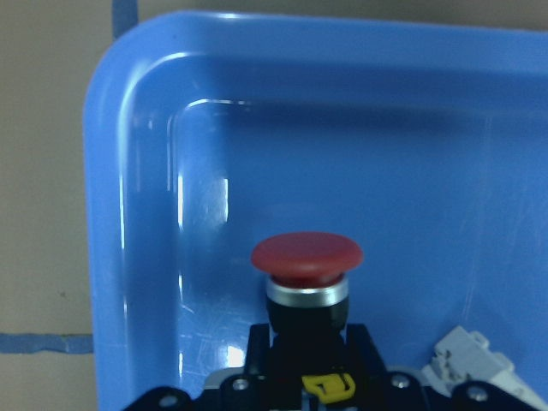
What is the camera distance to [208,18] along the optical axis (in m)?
0.142

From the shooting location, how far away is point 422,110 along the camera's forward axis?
181mm

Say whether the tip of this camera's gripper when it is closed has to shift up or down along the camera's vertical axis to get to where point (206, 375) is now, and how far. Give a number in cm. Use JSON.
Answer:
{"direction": "down", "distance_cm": 2.9}

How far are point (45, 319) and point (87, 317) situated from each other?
0.021 metres

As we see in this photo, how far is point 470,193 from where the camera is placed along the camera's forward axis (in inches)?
7.49

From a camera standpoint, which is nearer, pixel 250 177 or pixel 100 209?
pixel 100 209

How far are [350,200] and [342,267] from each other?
0.055 m

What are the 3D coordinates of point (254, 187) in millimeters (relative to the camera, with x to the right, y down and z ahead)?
(-10, -10, 188)

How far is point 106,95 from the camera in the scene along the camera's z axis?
5.86 inches

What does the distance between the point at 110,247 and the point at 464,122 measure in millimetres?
165

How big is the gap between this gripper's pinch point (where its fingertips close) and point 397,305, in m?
0.063

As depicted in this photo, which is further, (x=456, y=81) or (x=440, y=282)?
(x=440, y=282)

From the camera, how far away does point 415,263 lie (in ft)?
0.641

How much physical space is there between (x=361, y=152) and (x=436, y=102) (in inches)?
1.53

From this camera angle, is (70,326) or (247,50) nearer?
(247,50)

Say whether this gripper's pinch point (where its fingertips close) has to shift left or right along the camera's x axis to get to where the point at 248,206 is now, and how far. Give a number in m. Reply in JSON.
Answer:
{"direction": "left", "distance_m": 0.026}

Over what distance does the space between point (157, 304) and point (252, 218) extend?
59mm

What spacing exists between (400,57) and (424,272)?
10.4cm

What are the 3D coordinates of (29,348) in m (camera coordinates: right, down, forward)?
(-0.127, 0.073, 0.204)

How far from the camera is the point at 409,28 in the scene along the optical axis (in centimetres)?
14.5

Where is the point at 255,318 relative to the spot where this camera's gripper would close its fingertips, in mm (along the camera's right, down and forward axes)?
(-23, -1, 39)

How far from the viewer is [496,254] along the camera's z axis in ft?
0.645

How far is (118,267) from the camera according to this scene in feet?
0.528

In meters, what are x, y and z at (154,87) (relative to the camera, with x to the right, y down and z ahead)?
(-0.048, -0.047, 0.158)

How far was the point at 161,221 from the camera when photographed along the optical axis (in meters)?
0.181
